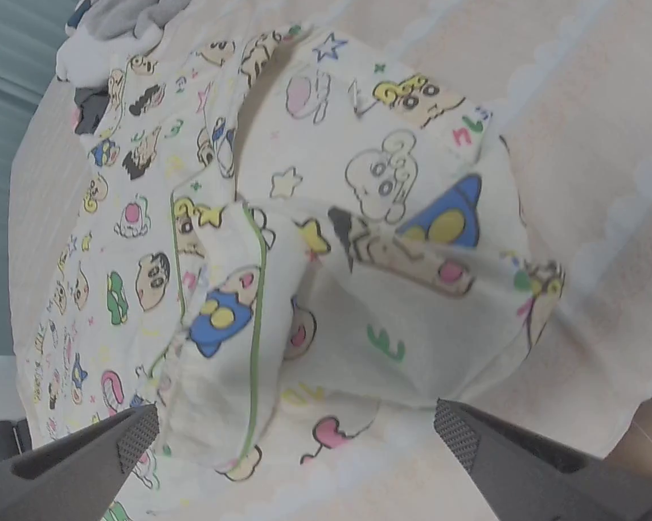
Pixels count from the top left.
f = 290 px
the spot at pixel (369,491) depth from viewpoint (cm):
12.1
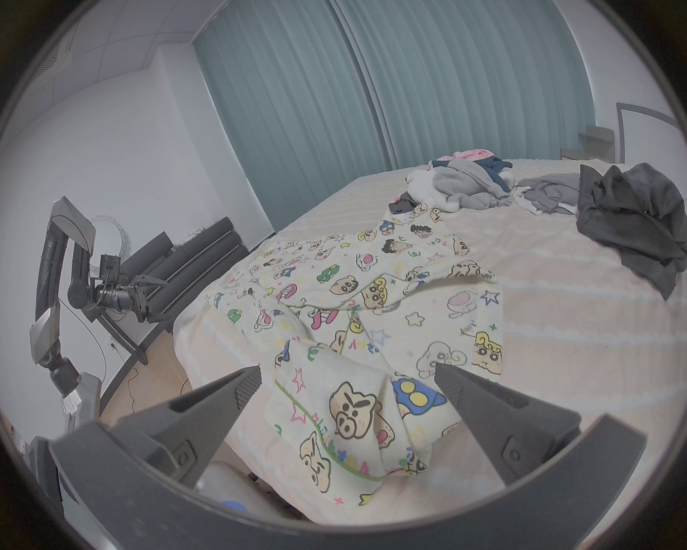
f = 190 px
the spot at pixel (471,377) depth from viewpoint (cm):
6.4
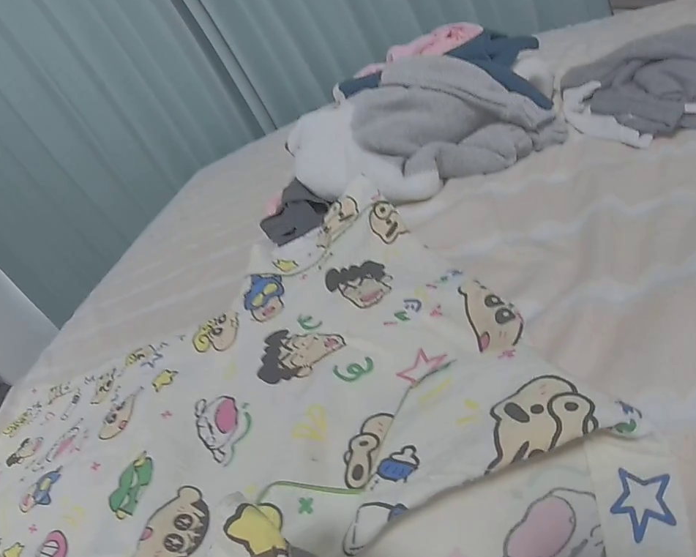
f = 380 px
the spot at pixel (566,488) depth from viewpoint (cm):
12.0
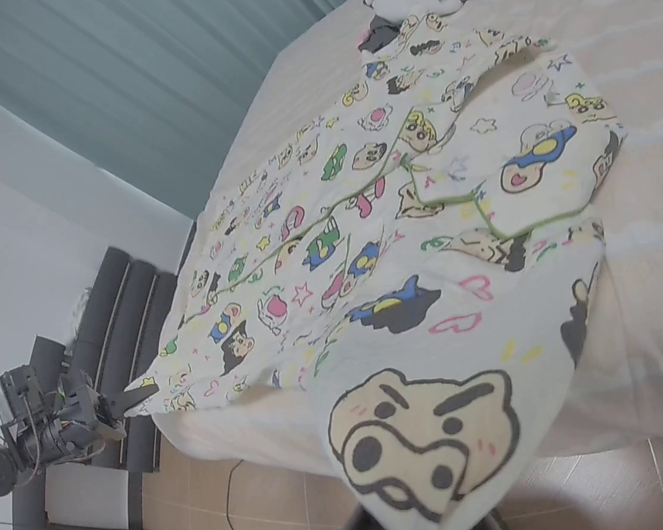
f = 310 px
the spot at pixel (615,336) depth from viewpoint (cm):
11.6
